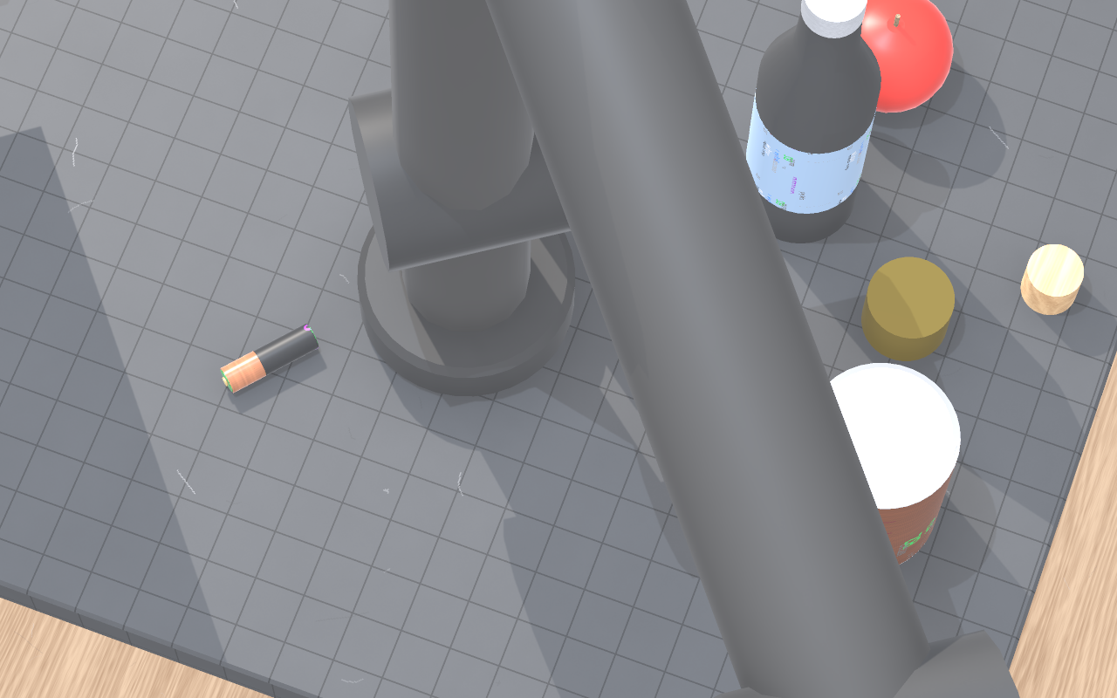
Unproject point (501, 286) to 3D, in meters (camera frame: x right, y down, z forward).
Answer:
(-0.028, -0.031, 1.782)

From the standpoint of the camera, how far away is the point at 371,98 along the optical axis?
66.46 inches

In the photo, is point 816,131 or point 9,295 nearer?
point 816,131

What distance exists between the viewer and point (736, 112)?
1.908 meters

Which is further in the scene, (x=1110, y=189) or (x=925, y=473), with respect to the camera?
(x=1110, y=189)

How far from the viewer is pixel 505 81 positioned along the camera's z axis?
1522 mm

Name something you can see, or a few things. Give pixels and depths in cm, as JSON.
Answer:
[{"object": "bottle", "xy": [813, 120], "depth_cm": 174.6}, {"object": "cylinder", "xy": [907, 309], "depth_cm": 183.4}]

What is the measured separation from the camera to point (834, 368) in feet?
6.093

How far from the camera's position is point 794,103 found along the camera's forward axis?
1.742 m

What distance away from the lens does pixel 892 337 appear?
1.833m

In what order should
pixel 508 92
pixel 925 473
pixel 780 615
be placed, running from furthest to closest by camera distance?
pixel 925 473 → pixel 508 92 → pixel 780 615

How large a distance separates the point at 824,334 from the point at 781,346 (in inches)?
26.46

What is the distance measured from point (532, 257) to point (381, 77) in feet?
0.479

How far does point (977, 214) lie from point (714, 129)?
0.705 meters

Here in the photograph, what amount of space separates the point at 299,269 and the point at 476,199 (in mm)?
237

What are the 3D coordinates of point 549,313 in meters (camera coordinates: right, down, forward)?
(-0.005, -0.018, 1.828)

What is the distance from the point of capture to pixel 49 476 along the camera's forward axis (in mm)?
1831

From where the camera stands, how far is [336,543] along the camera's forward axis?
5.972 feet
